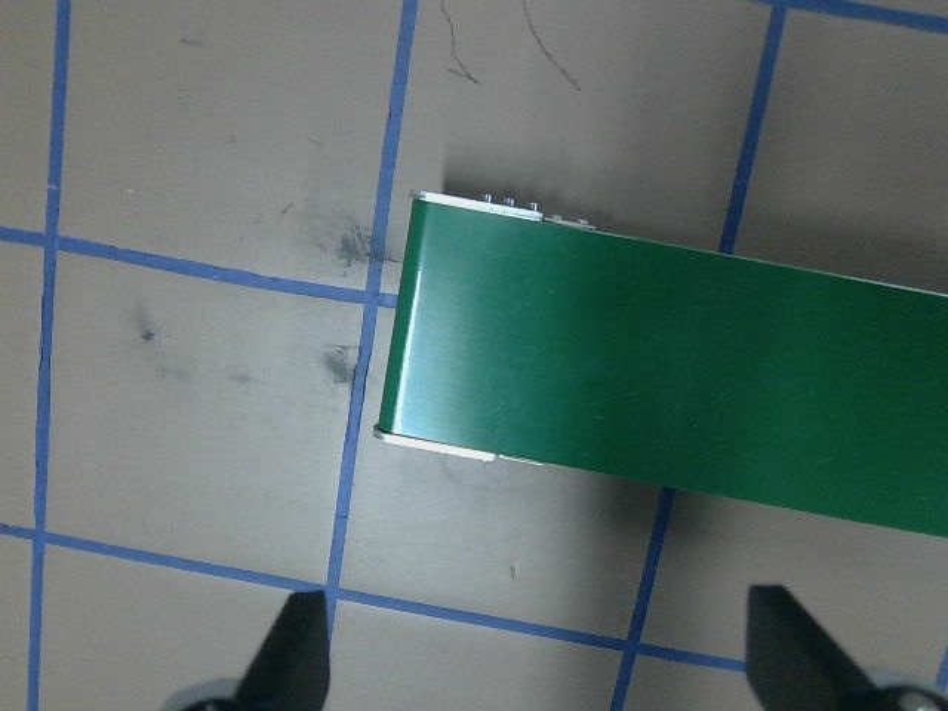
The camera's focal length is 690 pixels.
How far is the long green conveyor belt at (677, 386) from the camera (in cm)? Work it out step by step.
Actual size ≈ 14.6 cm
Opposite edges: (660, 484), (701, 252)
Apparent size = √((701 - 660)² + (484 - 252)²) = 236 px
Depth = focal length × actual size / apparent size = 690 × 14.6 / 236 = 42.7 cm
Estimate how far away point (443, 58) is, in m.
0.464
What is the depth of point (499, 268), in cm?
41.7
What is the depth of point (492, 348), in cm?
42.5
